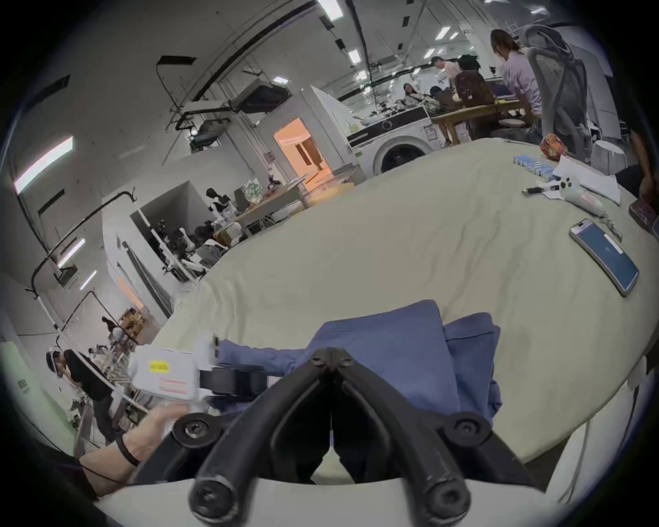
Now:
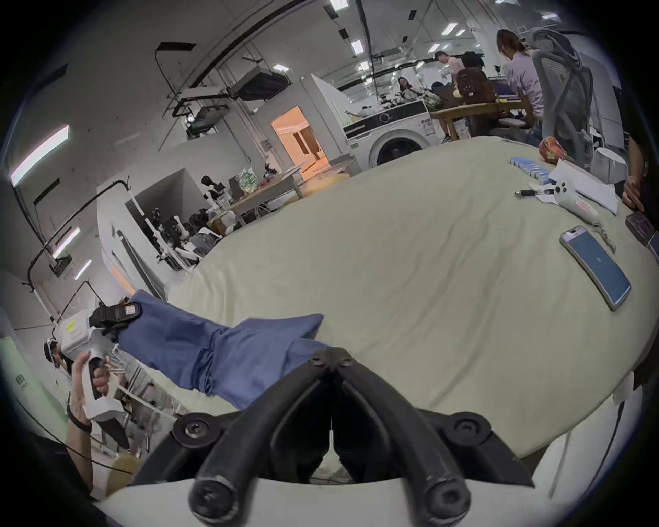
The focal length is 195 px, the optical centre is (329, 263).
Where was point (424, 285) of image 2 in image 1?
[441, 287]
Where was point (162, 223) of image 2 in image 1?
[167, 234]
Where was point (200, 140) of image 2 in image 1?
[204, 153]
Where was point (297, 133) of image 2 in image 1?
[299, 144]
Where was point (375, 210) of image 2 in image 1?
[384, 216]
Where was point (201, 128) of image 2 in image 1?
[205, 141]
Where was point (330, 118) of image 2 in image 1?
[331, 128]
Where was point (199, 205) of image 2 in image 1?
[204, 217]
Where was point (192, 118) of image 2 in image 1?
[195, 132]
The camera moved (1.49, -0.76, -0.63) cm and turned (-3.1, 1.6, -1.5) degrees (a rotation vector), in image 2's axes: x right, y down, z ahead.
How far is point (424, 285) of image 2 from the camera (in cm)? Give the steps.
Same point in image 1: (441, 287)
Lens distortion: too large to triangulate
Depth by eye ~ 25.1 cm
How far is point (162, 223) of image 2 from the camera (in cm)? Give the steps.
Same point in image 1: (167, 234)
Lens distortion: too large to triangulate
Depth by eye ~ 230.5 cm
